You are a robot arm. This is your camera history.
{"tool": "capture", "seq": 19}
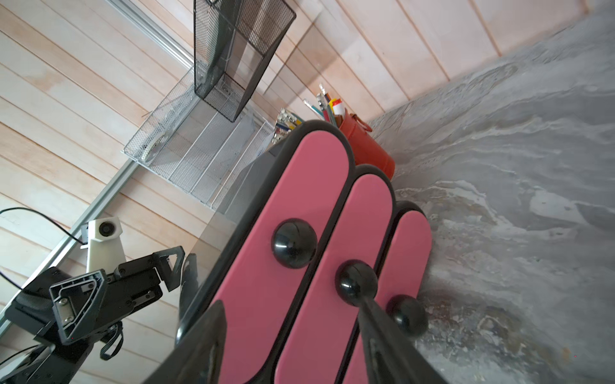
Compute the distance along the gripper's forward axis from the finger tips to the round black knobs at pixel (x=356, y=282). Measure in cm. Roughly 4.7 centimeters
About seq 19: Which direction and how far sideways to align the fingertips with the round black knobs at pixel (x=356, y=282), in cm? 4.3 centimeters to the right
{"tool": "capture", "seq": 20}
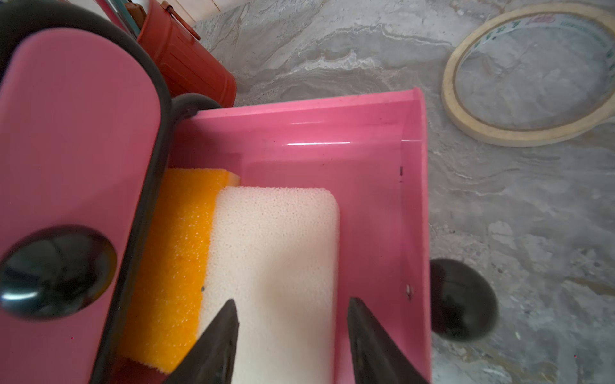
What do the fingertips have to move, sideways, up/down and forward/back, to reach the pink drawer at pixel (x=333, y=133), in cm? 2.1 centimeters to the right, 5.9 centimeters up, 6.7 centimeters forward
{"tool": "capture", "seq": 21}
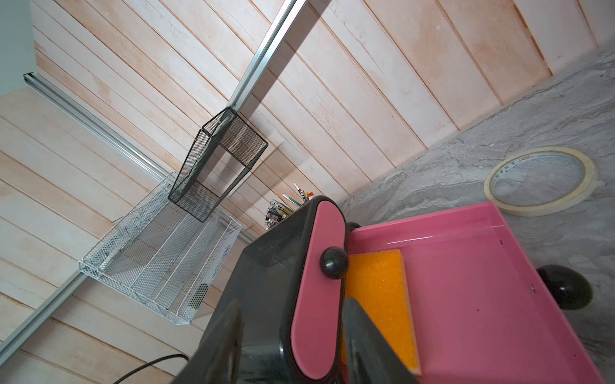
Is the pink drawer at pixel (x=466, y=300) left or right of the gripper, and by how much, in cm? 16.7 centimeters to the right
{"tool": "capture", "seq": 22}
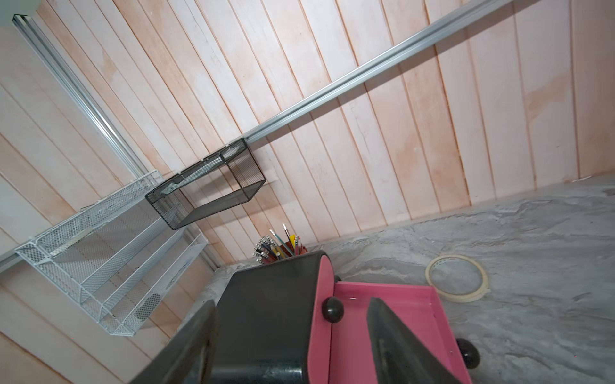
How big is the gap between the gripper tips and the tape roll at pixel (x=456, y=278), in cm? Roughly 44.5 centimeters
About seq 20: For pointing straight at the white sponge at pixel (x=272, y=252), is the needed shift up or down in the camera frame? Up
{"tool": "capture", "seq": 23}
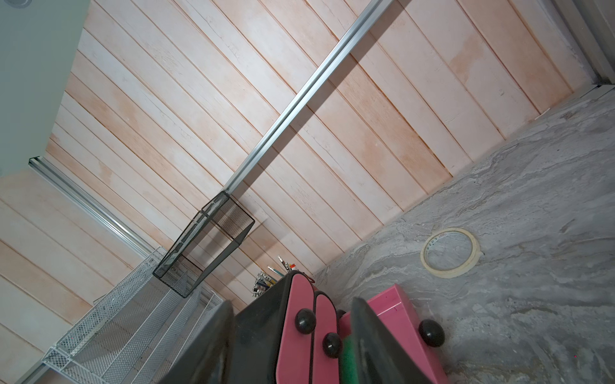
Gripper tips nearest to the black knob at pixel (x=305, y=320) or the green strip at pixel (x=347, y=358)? The black knob
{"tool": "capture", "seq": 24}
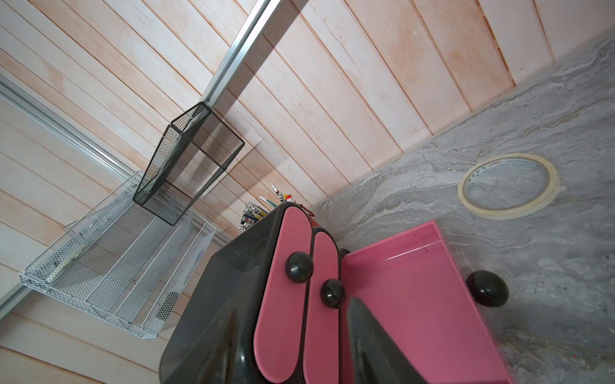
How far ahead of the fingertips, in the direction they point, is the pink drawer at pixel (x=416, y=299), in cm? Roughly 11.9 centimeters
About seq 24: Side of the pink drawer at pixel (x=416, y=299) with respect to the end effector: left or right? Right
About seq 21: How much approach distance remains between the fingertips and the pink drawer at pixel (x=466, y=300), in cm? Roughly 8.2 centimeters
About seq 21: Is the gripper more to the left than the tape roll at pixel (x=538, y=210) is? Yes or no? Yes
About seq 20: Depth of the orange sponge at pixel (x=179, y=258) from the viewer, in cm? Roughly 13.2 centimeters
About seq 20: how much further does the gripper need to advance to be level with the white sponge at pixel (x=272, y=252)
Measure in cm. Roughly 2.1 centimeters
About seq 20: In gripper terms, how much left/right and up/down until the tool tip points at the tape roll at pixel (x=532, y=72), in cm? 16.2 centimeters to the right, 8.9 centimeters up
